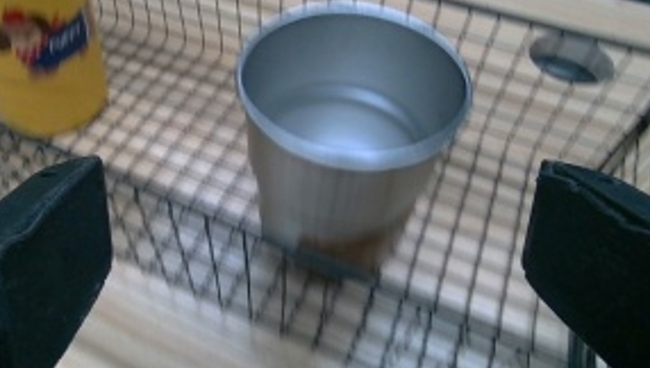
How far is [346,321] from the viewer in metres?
0.20

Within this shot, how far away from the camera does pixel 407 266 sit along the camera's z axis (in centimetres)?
22.1

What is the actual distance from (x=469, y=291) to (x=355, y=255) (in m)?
0.06

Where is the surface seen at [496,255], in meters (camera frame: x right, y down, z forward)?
(0.075, 0.031, 0.228)

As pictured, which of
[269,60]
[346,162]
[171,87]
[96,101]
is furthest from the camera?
[171,87]

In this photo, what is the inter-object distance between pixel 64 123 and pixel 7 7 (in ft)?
0.24

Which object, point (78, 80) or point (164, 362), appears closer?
point (164, 362)

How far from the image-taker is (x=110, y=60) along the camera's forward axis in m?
0.29

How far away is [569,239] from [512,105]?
21.9 centimetres

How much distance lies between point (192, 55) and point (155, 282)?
14.9cm

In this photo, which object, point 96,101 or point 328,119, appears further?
point 96,101

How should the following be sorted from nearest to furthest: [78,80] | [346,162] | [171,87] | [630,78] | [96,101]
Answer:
[346,162] → [78,80] → [96,101] → [171,87] → [630,78]

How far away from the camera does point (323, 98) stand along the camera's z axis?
20.4 centimetres

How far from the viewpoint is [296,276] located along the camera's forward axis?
214 mm

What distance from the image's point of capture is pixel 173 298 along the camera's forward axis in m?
0.20

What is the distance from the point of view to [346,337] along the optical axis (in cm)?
20.1

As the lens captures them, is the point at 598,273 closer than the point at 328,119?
Yes

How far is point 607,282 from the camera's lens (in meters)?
0.08

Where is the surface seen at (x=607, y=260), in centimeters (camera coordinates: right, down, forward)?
(4.2, 1.1, 7.8)

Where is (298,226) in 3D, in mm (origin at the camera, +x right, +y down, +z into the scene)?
(-10, 15, 180)

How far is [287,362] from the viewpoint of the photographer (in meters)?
0.19

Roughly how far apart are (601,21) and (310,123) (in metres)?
0.25

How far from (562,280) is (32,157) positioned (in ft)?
0.80
